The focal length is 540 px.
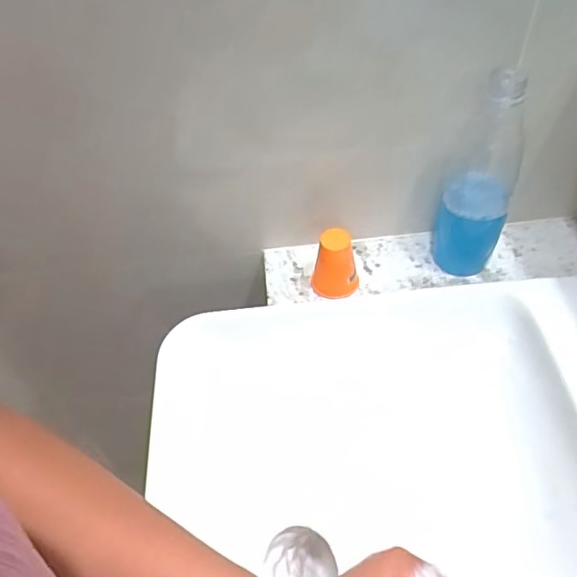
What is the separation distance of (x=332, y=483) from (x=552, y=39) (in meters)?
0.46

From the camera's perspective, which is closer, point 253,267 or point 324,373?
point 324,373

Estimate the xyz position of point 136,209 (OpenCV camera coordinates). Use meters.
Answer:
(-0.163, -0.085, 0.576)

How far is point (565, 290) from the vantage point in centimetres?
50.4

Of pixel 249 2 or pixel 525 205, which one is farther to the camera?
pixel 525 205

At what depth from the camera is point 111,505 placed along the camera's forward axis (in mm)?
313

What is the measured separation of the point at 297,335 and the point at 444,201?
19.3 centimetres

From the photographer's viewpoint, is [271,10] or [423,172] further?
[423,172]

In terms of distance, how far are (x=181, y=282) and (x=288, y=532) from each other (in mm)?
351

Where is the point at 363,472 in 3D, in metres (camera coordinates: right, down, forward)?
(0.075, 0.185, 0.536)

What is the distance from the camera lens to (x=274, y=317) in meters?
0.53

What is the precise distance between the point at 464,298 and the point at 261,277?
0.805 feet

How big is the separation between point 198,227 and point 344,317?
204 millimetres

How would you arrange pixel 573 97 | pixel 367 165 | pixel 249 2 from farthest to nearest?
pixel 367 165, pixel 573 97, pixel 249 2

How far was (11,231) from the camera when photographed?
0.59m

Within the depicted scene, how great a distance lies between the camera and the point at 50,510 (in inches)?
11.52

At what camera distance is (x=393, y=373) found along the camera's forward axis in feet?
1.74

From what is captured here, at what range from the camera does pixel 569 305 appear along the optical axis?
49.8 cm

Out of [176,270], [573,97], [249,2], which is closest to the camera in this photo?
[249,2]

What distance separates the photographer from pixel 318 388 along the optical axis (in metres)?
0.55

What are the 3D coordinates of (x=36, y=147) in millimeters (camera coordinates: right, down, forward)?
(-235, -132, 499)

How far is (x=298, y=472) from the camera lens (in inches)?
21.80

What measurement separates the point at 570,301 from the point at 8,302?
0.64 metres
